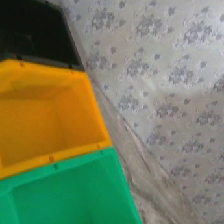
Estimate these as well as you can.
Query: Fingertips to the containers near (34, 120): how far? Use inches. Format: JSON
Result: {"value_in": 12.1}
